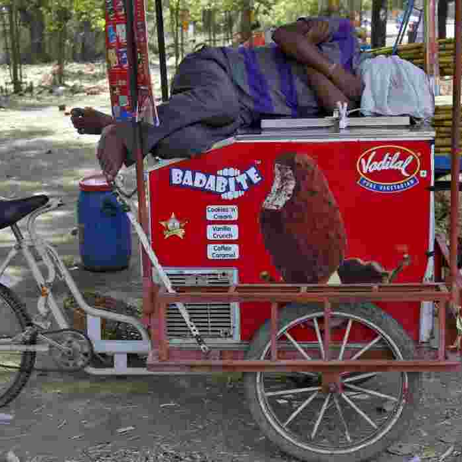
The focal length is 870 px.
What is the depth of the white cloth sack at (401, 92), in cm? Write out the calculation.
Edge pixels: (361, 94), (434, 94)
Physical span: about 33.0 cm
Span in pixels = 434 - 361 = 73 px
Distance = focal length * physical span / span in pixels = 870 * 33.0 / 73 = 393.3 cm
